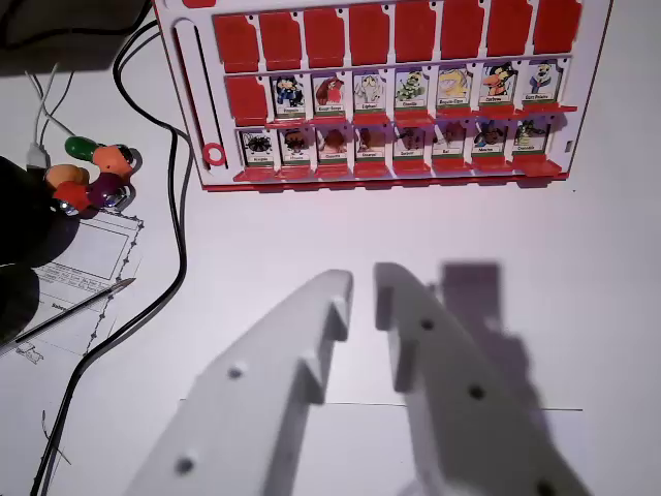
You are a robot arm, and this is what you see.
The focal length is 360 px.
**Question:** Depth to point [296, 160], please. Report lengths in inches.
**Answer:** 12.1 inches

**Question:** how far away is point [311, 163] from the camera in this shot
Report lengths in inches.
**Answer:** 11.9 inches

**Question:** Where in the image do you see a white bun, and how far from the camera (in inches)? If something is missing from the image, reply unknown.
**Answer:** unknown

